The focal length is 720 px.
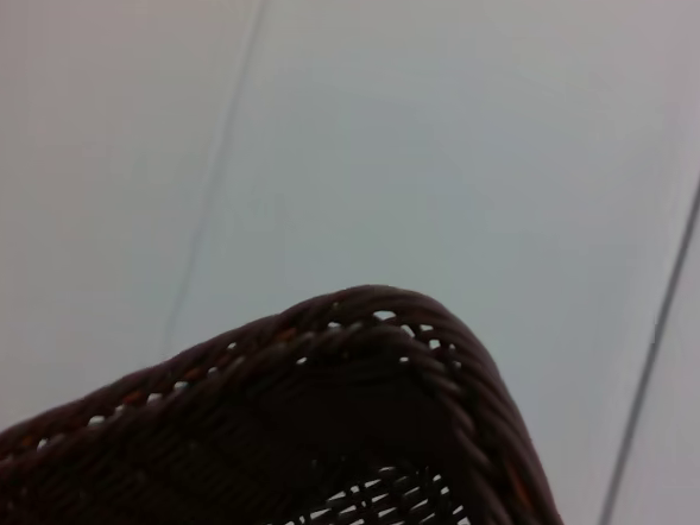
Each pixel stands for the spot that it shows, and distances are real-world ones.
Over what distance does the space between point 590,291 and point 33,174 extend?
494 millimetres

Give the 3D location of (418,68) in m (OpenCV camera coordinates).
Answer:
(0.056, -0.159, 0.591)

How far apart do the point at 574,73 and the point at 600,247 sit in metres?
0.145

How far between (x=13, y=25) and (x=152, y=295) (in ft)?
0.874

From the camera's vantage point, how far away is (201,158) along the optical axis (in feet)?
1.987

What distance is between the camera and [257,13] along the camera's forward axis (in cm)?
60.4

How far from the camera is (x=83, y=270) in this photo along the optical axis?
2.070 ft

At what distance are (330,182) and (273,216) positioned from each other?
0.055 m

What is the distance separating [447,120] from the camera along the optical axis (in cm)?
59.5

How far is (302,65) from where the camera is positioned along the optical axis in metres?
0.596

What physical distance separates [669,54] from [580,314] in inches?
8.87

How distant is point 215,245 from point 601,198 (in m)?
0.323

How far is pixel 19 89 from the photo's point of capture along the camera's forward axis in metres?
0.647

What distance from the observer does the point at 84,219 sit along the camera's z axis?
63.3 cm

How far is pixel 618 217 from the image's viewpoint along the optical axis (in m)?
0.603

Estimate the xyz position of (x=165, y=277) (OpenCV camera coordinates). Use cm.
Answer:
(-15.4, 1.3, 60.7)

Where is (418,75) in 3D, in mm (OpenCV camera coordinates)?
(56, -153, 591)

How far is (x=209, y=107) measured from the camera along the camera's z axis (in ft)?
1.989
